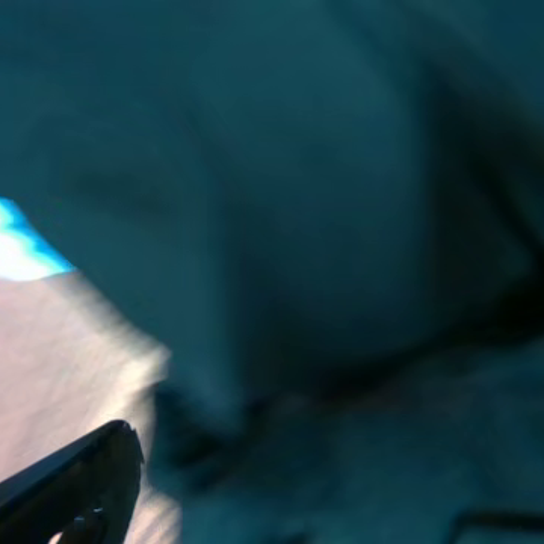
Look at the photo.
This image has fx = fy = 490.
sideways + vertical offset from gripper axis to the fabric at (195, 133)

4.5 cm left, then 4.8 cm up

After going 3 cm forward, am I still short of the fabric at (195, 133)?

Yep

